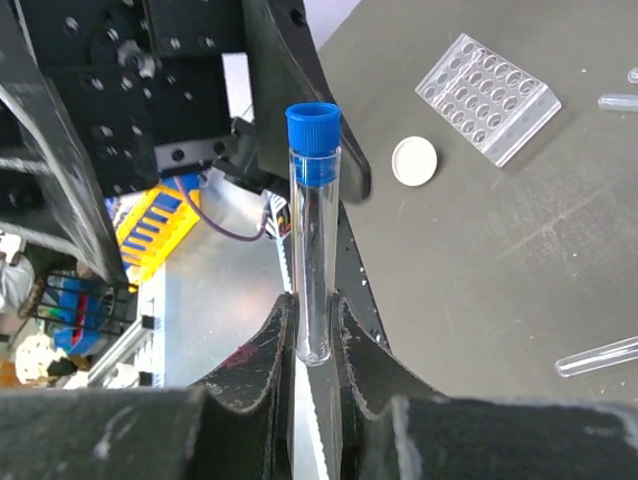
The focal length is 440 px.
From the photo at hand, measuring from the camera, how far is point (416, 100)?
0.526 m

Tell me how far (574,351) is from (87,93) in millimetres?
343

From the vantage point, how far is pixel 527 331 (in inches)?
13.60

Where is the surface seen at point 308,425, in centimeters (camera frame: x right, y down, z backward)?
(-1.1, 20.5, -48.1)

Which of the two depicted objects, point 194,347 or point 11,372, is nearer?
point 194,347

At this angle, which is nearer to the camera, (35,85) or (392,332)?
(35,85)

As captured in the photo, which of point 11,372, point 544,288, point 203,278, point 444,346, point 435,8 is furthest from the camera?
point 11,372

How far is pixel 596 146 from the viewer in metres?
0.351

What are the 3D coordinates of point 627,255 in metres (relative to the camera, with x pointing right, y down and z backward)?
(0.224, 0.011, -0.310)

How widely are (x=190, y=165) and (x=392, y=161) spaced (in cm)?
32.7

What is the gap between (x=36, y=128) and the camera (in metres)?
0.113

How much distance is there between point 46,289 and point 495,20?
340.2 centimetres

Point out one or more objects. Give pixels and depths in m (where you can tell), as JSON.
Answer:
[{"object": "white round cup", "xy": [415, 160], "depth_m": 0.476}, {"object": "blue cap", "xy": [314, 131], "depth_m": 0.100}, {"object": "clear flat tube rack", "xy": [487, 97]}]

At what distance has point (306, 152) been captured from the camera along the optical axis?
10.3 cm

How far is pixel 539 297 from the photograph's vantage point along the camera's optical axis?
0.347 m

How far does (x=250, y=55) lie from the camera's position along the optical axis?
0.183m

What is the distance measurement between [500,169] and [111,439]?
1.416ft

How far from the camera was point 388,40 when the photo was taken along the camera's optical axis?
606mm
